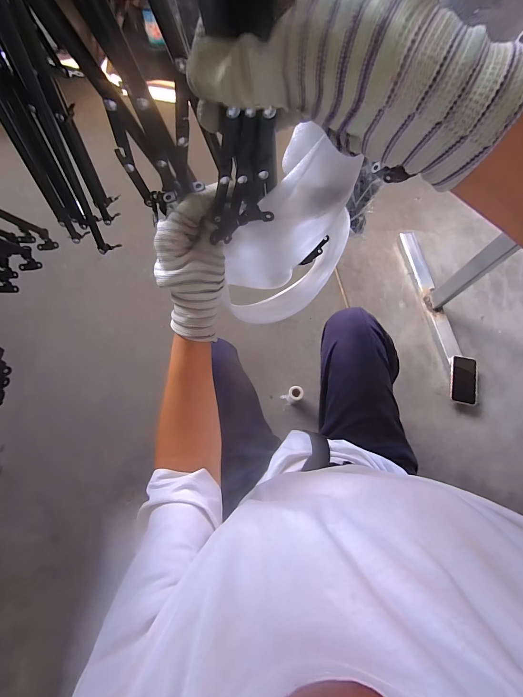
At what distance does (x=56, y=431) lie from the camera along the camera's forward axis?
34.82 inches

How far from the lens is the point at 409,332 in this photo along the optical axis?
969 mm

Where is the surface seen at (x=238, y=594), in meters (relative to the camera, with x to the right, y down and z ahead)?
(-0.014, 0.152, 0.176)

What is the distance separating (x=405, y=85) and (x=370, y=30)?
2.1 centimetres

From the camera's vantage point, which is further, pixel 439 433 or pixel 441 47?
pixel 439 433

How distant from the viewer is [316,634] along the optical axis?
0.152 m

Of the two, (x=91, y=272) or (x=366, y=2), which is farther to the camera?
(x=91, y=272)

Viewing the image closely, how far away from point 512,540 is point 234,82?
11.68 inches

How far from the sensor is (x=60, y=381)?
90.4 cm

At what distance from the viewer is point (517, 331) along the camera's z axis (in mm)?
966

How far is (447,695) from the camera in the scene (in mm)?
121

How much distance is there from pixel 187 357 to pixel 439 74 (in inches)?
9.94

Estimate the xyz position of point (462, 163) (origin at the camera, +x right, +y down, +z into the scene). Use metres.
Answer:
(0.084, -0.077, 0.119)

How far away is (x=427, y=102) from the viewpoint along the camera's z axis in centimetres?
10.4

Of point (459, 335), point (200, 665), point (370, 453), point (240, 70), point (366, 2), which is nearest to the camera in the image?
point (366, 2)

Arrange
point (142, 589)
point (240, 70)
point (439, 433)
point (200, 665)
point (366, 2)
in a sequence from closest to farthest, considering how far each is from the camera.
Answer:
1. point (366, 2)
2. point (240, 70)
3. point (200, 665)
4. point (142, 589)
5. point (439, 433)

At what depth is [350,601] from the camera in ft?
0.542

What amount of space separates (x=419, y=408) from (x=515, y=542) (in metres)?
0.744

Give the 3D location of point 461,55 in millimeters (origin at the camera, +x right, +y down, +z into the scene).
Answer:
(68, -99, 97)

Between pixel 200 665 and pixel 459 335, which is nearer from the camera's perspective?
pixel 200 665

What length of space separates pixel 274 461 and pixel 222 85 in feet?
1.480

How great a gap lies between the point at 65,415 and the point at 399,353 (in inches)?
42.48

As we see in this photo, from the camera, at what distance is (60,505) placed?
832 mm
